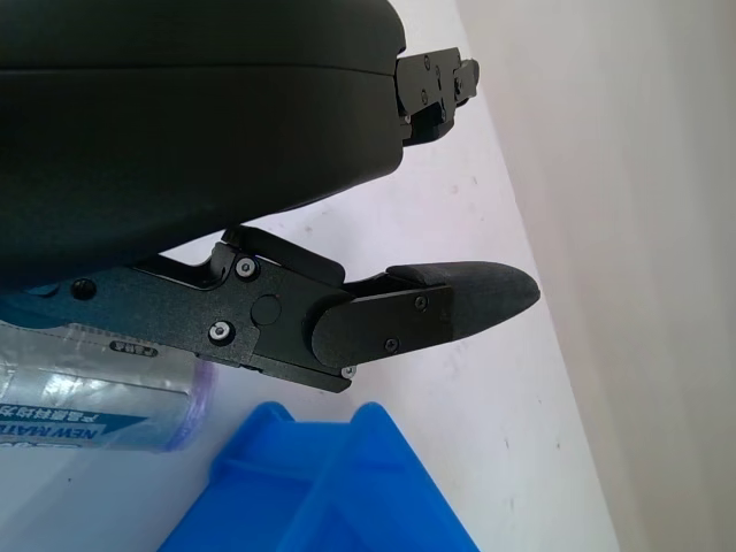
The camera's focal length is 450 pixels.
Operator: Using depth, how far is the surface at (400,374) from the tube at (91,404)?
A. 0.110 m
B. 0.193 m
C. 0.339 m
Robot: B
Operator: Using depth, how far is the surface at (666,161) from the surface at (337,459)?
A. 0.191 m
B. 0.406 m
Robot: B
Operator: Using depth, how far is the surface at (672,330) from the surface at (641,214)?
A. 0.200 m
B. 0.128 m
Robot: B
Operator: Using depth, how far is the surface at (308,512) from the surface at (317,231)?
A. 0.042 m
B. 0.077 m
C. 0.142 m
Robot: C
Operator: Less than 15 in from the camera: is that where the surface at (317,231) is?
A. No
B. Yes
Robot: B
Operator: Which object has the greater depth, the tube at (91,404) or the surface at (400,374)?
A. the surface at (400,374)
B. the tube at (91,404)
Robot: A
